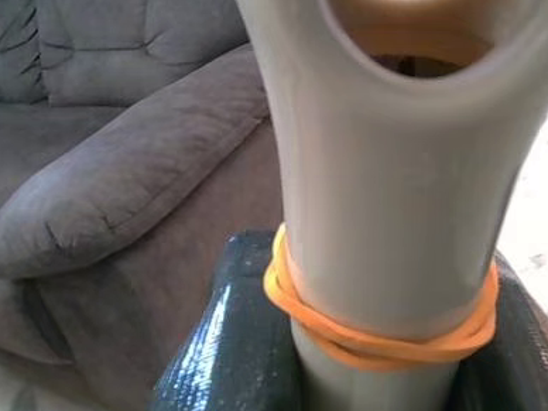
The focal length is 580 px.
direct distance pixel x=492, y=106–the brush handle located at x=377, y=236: 2.1 cm
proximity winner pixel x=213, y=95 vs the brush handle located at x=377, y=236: the brush handle located at x=377, y=236
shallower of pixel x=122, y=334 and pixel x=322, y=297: pixel x=322, y=297
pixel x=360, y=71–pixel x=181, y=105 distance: 85.9 cm
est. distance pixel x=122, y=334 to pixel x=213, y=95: 38.6 cm
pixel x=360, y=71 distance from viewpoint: 6.3 cm
